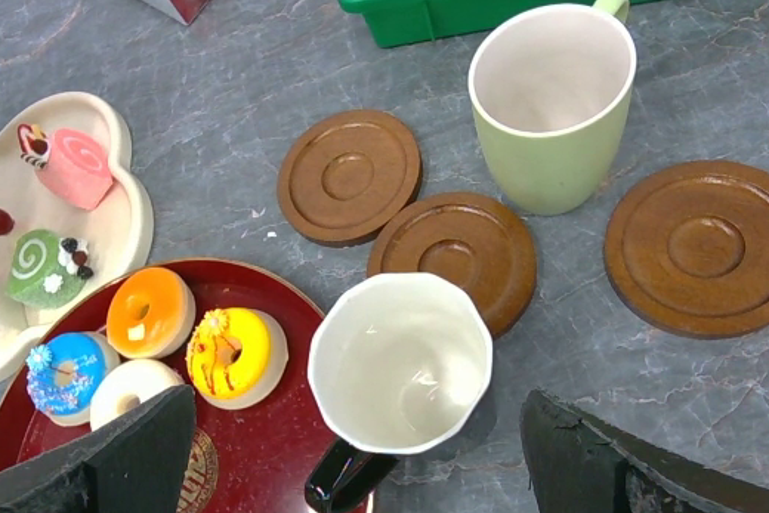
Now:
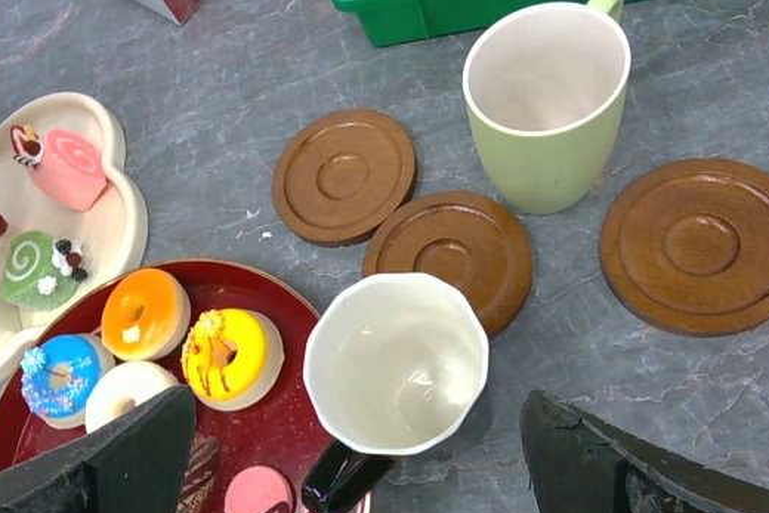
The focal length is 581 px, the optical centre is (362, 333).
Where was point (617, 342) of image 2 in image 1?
[621, 343]
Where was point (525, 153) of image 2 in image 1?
[530, 154]
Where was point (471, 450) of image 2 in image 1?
[474, 450]
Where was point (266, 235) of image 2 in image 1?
[271, 235]
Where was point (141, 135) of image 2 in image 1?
[147, 134]
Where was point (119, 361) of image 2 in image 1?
[124, 359]
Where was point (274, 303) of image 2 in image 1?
[278, 302]
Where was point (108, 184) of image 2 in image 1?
[114, 183]
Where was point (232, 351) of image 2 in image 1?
[237, 349]
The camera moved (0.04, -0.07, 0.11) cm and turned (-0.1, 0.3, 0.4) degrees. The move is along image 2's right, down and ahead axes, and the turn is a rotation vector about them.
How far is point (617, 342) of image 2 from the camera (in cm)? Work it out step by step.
In image 1: (621, 343)
Lens distortion: small
With the camera's turn undone = (621, 343) rotated by (0.1, -0.3, -0.4) degrees = (617, 340)
Disparity in y = 340 - 342 = -2 px, too small to triangulate
Depth by eye ~ 33.7 cm
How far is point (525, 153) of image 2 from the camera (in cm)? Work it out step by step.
In image 1: (530, 154)
Lens distortion: small
With the camera's turn undone = (530, 154) rotated by (0.1, -0.3, -0.4) degrees = (526, 152)
Disparity in x = 526 - 525 = 1 px, too small to triangulate
Depth by eye ~ 29.9 cm
